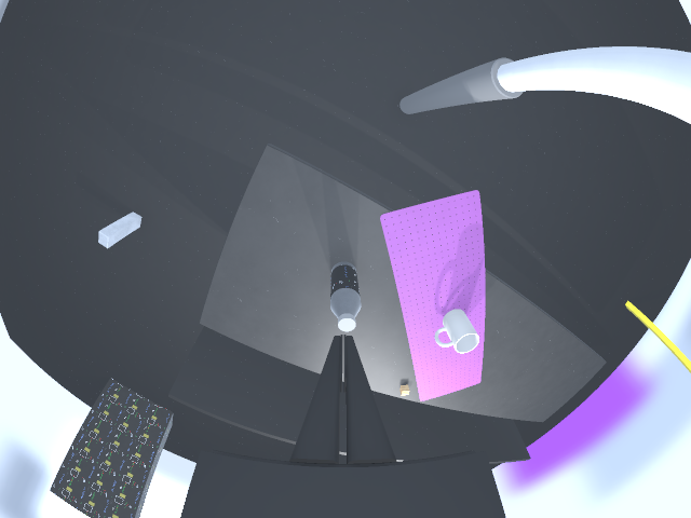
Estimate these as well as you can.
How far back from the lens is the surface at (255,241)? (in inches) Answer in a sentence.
In camera coordinates, the surface at (255,241) has a depth of 22.4 inches.
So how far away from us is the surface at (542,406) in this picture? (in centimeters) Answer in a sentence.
In this image, the depth of the surface at (542,406) is roughly 100.1 centimeters.
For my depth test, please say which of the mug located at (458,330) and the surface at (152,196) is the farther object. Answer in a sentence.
Between the mug located at (458,330) and the surface at (152,196), the one lying at greater depth is the surface at (152,196).
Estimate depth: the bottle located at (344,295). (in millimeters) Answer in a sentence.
The estimated depth of the bottle located at (344,295) from the camera is 483 millimeters.
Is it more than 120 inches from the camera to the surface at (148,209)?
Nope.
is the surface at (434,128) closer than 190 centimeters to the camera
Yep.
